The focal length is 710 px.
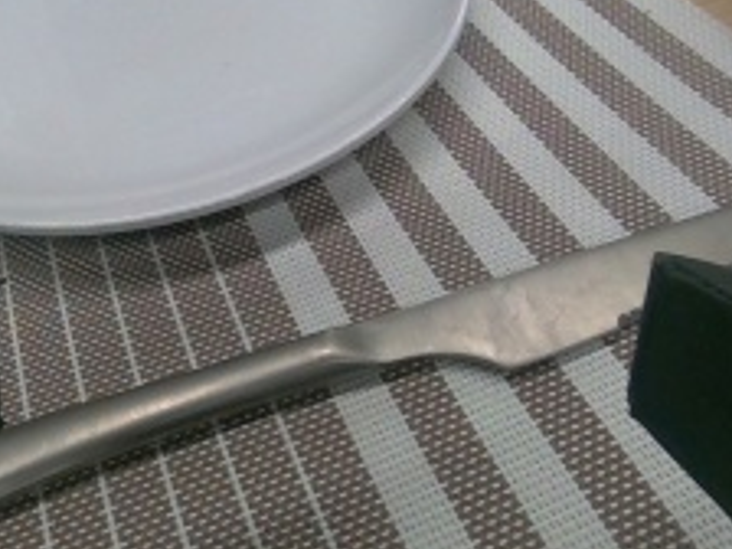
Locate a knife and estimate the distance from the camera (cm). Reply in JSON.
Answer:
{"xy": [397, 344], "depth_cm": 15.6}

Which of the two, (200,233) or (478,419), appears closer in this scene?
(478,419)

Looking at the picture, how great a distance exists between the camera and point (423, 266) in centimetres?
17.0

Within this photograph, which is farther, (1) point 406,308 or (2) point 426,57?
(2) point 426,57

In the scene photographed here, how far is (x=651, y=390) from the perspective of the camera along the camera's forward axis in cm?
10.1

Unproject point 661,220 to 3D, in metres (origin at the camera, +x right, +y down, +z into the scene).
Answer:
(0.067, -0.013, 0.178)

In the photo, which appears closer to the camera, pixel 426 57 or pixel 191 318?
pixel 191 318

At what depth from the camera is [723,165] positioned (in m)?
0.188

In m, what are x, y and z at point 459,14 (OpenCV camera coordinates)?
(0.024, -0.071, 0.197)

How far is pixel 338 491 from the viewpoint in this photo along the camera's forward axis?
139 mm

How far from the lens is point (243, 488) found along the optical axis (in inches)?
5.45

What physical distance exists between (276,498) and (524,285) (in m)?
0.072

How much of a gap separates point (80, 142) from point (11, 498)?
0.101 meters

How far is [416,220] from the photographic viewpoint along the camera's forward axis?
0.178m

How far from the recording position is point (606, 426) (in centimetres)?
14.7

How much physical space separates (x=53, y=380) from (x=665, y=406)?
12.0cm

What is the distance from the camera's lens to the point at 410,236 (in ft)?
0.577

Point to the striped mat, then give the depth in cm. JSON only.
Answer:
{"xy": [527, 132], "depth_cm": 19.6}

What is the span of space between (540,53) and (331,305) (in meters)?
0.106
